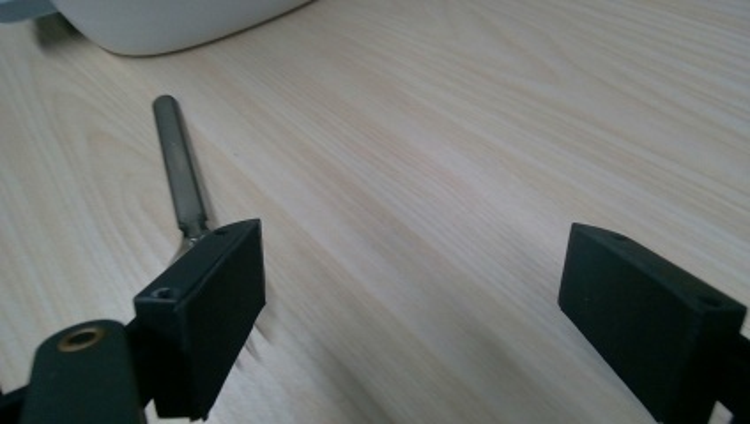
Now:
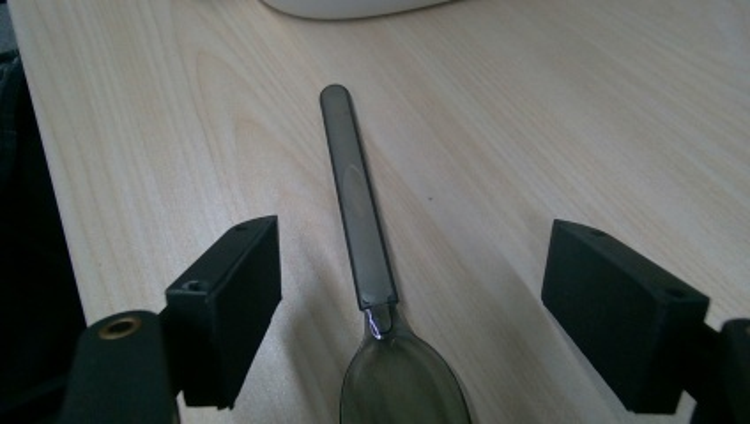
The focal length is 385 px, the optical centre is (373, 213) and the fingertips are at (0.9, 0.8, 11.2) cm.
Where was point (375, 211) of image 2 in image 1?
[191, 167]
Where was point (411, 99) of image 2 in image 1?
[222, 95]
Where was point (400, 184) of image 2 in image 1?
[214, 150]
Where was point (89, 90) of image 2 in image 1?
out of view
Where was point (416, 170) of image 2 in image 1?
[225, 139]
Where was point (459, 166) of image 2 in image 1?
[256, 130]
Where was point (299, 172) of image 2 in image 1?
[139, 158]
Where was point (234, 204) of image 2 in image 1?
[89, 189]
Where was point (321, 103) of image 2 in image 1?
[153, 109]
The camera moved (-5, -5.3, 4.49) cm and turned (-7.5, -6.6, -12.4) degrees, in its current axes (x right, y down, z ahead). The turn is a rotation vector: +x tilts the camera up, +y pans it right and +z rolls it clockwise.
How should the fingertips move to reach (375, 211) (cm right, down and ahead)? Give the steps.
Match in image 1: (191, 167)
Lens distortion: small
With the camera's turn undone = (191, 167) rotated by (7.5, 6.6, 12.4) degrees = (257, 85)
Parallax in y = 85 − 211 = -126 px
Pixels from centre = 85 − 213 = -128 px
Depth = (focal length × move down − pixels from centre × move ahead) / parallax = (385 × (-5.3) − (-128) × 4.49) / (-126) = (-2040.5 − (-574.72)) / (-126) = -1465.78 / (-126) = 11.6 cm
Right of the camera = (x − centre x) × depth / focal length = (375 − 373) × 11.6 / 385 = 0.1 cm
Down from the camera = (y − centre y) × depth / focal length = (211 − 213) × 11.6 / 385 = -0.1 cm
Offset = (right, down, depth) − fingertips = (0.1, -0.1, 11.6) − (0.9, 0.8, 11.2) = (-0.8, -0.9, 0.4) cm
If I closed now, would that point be between the fingertips? maybe
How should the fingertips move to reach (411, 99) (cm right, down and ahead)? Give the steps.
Match in image 1: (222, 95)
Lens distortion: small
With the camera's turn undone = (222, 95) rotated by (7.5, 6.6, 12.4) degrees = (299, 17)
Parallax in x = 299 − 411 = -112 px
Pixels from centre = 299 − 373 = -74 px
Depth = (focal length × move right − pixels from centre × move ahead) / parallax = (385 × (-5) − (-74) × 4.49) / (-112) = (-1925 − (-332.26)) / (-112) = -1592.74 / (-112) = 14.2 cm
Right of the camera = (x − centre x) × depth / focal length = (411 − 373) × 14.2 / 385 = 1.4 cm
Down from the camera = (y − centre y) × depth / focal length = (99 − 213) × 14.2 / 385 = -4.2 cm
Offset = (right, down, depth) − fingertips = (1.4, -4.2, 14.2) − (0.9, 0.8, 11.2) = (0.5, -5.0, 3.0) cm
If I closed now, would that point be between the fingertips? no
